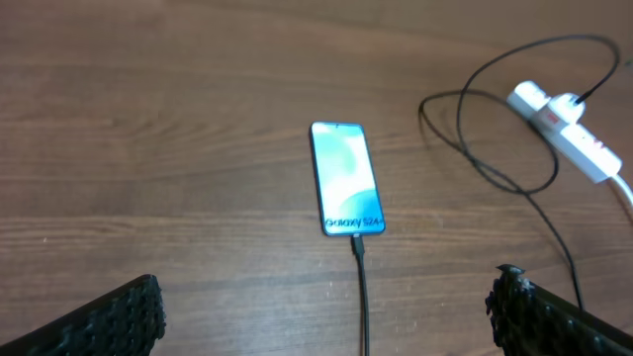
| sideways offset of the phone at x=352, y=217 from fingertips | Right: 4 cm |
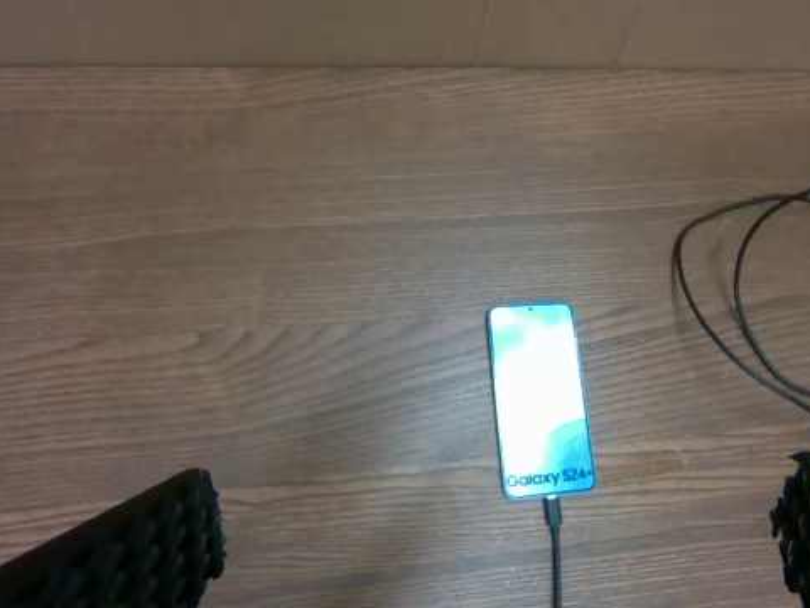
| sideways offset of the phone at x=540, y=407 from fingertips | Right: 5 cm |
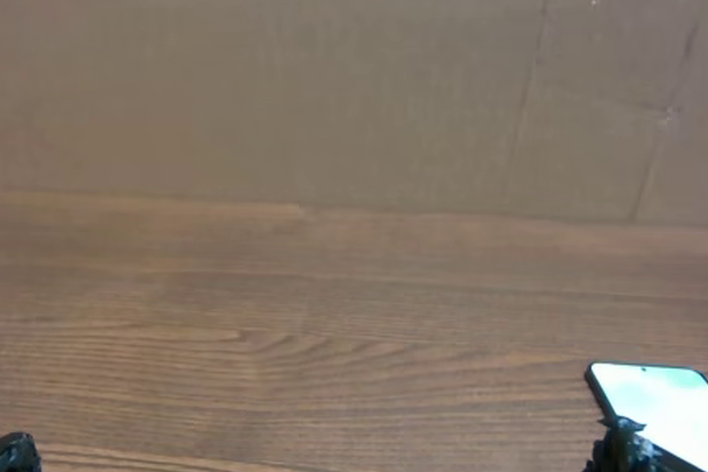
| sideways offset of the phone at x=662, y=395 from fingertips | Right: 23 cm |
